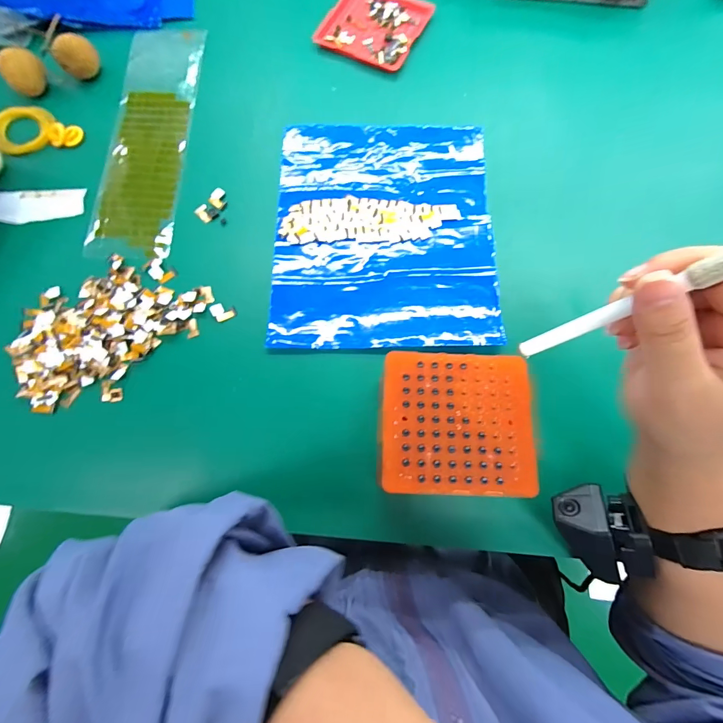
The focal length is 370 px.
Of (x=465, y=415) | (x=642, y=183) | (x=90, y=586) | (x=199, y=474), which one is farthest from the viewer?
(x=642, y=183)

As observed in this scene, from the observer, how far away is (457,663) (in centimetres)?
21.9

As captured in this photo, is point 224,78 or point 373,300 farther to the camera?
point 224,78

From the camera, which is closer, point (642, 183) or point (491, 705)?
point (491, 705)

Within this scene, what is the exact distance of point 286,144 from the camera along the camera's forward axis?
35.6 cm

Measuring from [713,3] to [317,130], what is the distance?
0.480 meters

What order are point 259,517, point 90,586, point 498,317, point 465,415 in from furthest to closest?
point 498,317
point 465,415
point 259,517
point 90,586

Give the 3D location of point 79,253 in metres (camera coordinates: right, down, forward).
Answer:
(-0.246, -0.095, 0.327)

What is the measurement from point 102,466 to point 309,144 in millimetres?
328

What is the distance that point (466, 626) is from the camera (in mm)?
235

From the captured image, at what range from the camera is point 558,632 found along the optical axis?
0.893ft

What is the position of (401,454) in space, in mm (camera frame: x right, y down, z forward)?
(24, 54, 217)

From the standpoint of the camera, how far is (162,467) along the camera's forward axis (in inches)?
11.21

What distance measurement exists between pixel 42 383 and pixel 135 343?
72 millimetres

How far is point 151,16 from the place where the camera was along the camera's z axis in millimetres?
391

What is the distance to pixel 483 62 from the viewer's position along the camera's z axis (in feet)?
1.257

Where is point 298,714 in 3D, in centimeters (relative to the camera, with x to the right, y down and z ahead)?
(-2.1, 11.8, 12.7)

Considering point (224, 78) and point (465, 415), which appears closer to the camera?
point (465, 415)

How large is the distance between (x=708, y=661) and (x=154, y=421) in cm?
39.5

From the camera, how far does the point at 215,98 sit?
0.378 metres

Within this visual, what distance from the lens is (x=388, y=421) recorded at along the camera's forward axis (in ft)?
0.735

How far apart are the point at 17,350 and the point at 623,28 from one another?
0.688 meters

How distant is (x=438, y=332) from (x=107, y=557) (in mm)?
250
